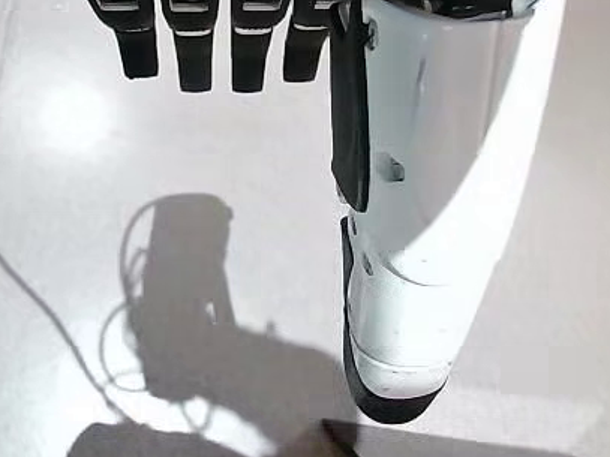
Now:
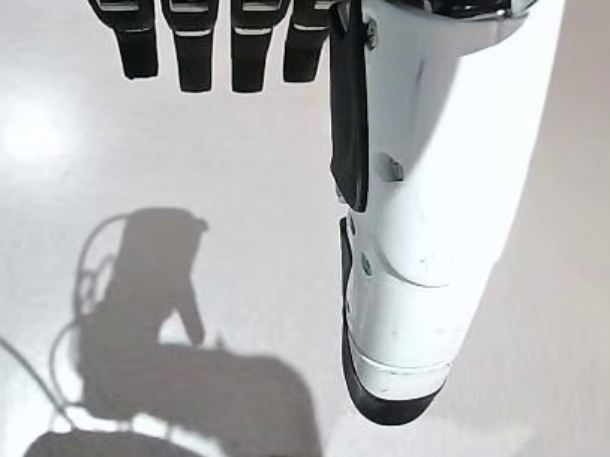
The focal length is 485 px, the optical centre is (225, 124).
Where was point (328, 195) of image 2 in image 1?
hidden
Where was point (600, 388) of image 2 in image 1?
out of view
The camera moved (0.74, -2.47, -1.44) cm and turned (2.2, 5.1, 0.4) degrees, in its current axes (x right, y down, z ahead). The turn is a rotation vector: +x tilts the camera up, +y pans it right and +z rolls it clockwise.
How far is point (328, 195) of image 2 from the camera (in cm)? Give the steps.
In image 1: hidden, so can't triangulate
Estimated depth: about 58.1 cm
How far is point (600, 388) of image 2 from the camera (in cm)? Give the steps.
In image 1: out of view, so can't triangulate
Estimated depth: about 53.2 cm
